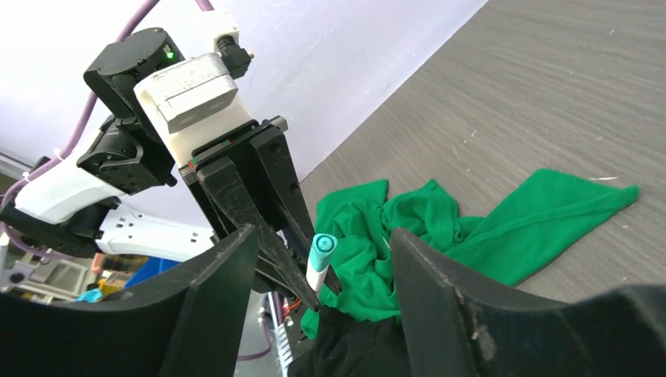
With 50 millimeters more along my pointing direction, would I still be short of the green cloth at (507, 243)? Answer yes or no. yes
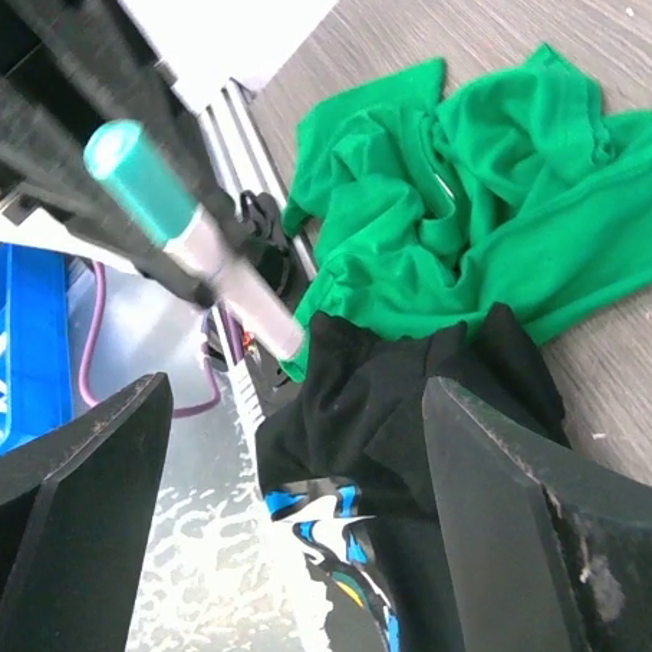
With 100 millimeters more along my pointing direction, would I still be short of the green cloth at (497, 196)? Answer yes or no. yes
